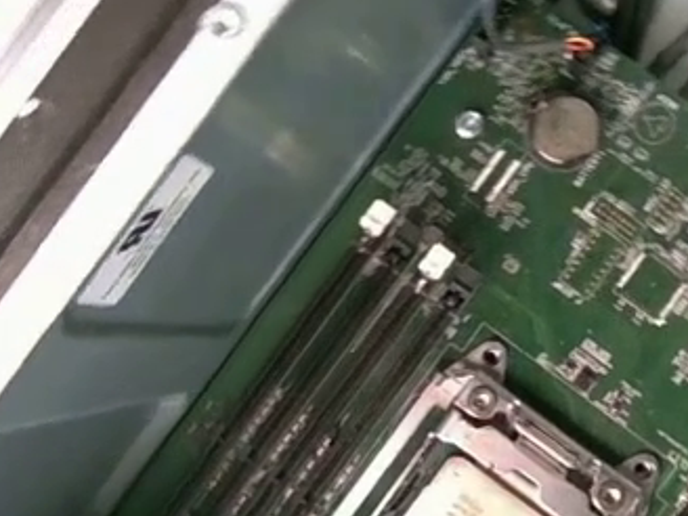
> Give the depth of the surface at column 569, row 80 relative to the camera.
249 millimeters.
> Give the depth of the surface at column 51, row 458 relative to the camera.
188 millimeters.
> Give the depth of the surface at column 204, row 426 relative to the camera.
250 millimeters.
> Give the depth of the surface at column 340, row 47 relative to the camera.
170 millimeters.
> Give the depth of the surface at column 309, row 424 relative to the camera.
243 millimeters.
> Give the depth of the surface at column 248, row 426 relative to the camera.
248 millimeters.
